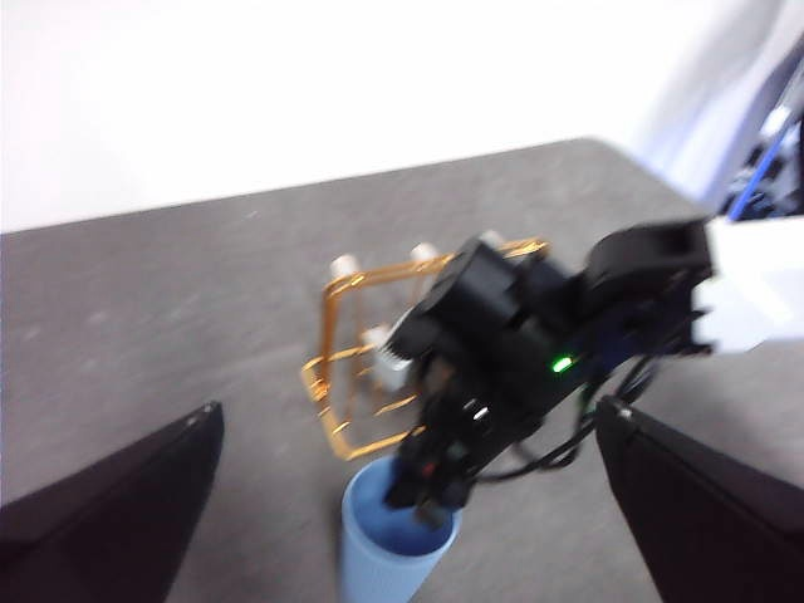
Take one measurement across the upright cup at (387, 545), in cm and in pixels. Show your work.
Physical size ≈ 7.5 cm
Endpoints: (341, 510), (427, 575)
Size in the image = sqrt((427 - 341)^2 + (575 - 510)^2) = 108 px
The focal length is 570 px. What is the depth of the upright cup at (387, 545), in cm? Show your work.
Depth = focal length * physical size / size in the image = 570 * 7.5 / 108 = 39.6 cm
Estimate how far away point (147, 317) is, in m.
0.66
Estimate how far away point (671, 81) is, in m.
1.19
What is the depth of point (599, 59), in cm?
104.8
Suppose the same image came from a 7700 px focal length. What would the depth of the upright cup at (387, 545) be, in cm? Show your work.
Depth = focal length * physical size / size in the image = 7700 * 7.5 / 108 = 534.7 cm
